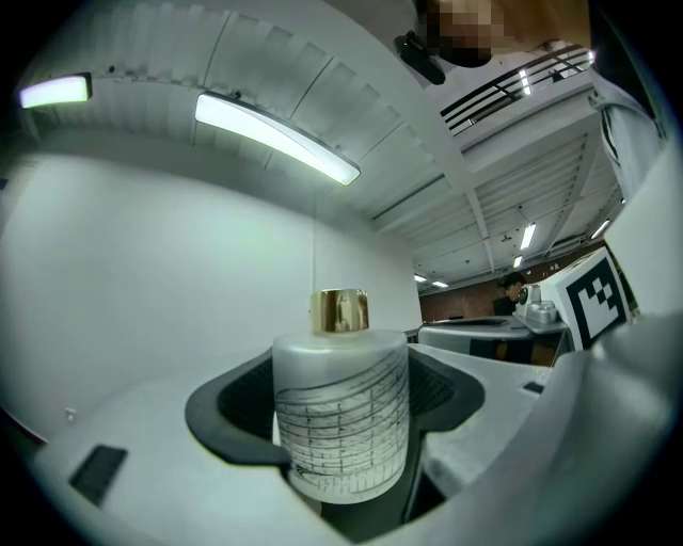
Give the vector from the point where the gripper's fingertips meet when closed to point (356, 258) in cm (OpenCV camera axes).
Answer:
(15.9, -19.6, 160.4)

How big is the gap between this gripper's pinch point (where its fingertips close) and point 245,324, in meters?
1.010

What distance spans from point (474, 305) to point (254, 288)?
7047 mm

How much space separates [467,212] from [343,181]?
211.7cm

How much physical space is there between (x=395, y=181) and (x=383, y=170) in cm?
21.7

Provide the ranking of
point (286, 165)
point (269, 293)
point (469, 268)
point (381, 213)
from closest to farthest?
point (269, 293) → point (286, 165) → point (381, 213) → point (469, 268)

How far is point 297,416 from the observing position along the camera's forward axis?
0.216ft

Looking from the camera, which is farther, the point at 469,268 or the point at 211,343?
the point at 469,268

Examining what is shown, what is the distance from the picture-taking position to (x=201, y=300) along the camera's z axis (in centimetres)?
74.7

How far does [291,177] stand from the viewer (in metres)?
1.402

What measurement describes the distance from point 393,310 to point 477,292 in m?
5.492

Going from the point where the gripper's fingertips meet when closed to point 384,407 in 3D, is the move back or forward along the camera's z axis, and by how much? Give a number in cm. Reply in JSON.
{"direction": "back", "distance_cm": 4.3}

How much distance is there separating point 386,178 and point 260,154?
1.209m

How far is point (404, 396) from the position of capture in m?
0.078

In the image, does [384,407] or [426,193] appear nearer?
[384,407]

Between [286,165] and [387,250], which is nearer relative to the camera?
[286,165]

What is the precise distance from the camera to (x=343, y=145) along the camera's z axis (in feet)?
3.699

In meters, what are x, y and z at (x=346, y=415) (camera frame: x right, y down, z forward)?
(0.002, 0.069, 0.062)

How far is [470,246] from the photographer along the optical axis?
3087 millimetres

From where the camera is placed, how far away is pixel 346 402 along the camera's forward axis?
6.5 cm

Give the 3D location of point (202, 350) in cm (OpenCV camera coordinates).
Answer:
(-77.2, 43.7, 67.7)

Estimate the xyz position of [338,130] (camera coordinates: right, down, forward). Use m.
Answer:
(-0.019, -1.082, 0.998)

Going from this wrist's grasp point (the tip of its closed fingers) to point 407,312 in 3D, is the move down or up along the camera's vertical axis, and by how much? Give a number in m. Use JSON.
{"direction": "down", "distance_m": 0.526}

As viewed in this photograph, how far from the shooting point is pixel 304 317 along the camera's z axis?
45.45 inches

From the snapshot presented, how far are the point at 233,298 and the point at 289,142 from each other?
3.272 feet

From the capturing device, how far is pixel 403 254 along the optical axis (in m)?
2.538

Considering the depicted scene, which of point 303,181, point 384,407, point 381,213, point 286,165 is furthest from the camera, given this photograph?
point 381,213
